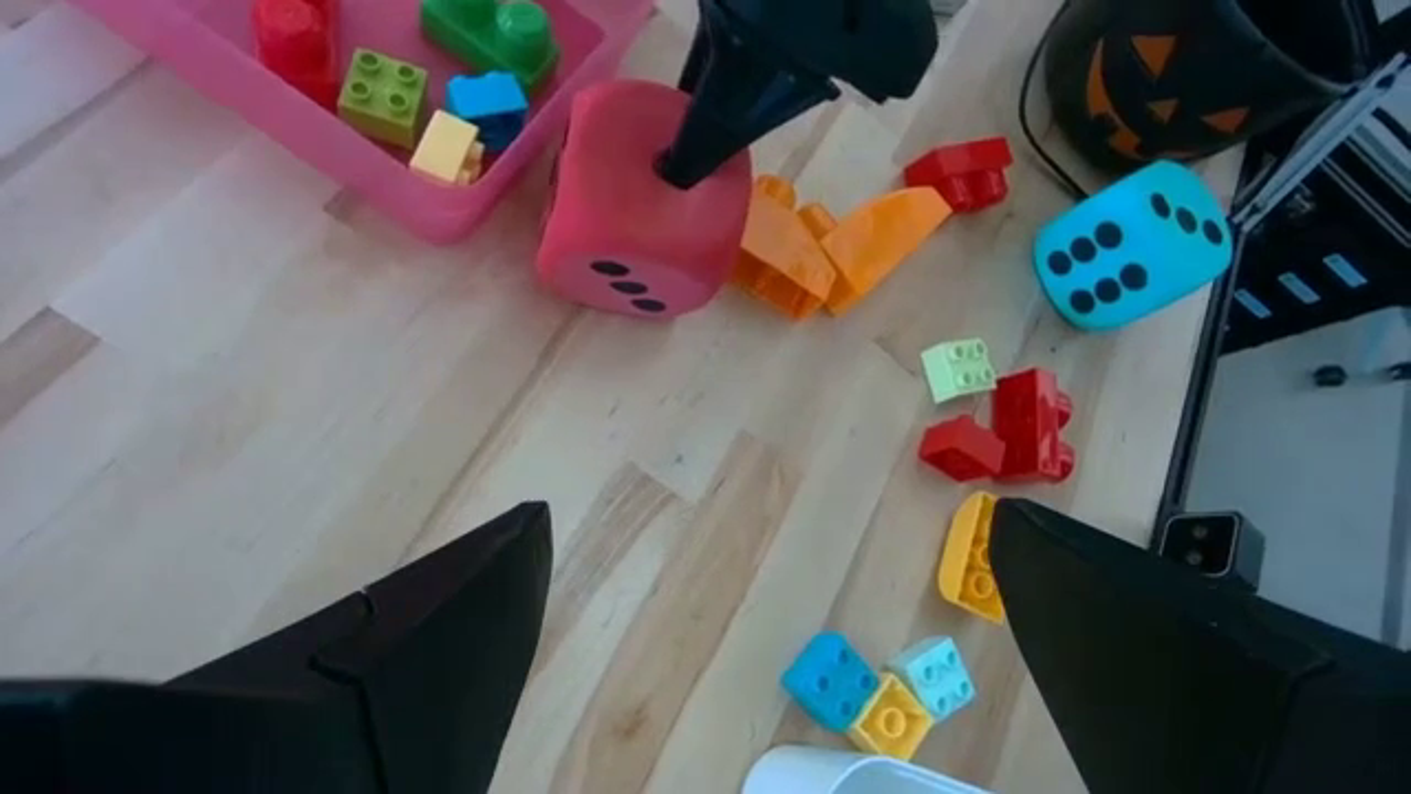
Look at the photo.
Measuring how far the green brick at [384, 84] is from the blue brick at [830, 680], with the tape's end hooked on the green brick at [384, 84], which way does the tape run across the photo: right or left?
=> right
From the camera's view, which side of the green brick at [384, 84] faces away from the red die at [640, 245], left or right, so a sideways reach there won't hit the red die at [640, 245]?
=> left
